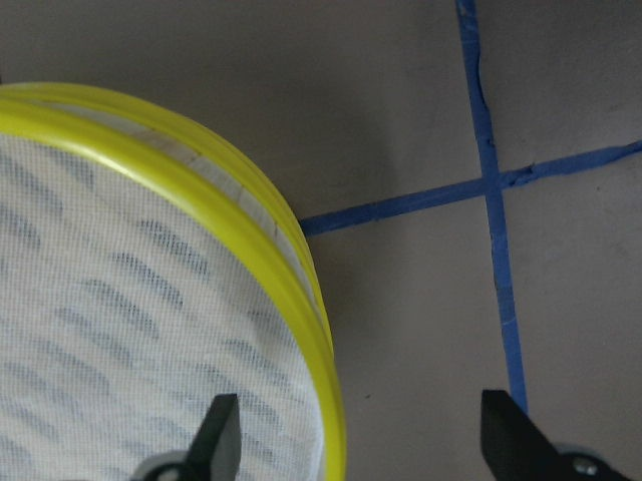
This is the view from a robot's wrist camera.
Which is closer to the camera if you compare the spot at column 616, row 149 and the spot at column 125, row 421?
spot at column 125, row 421
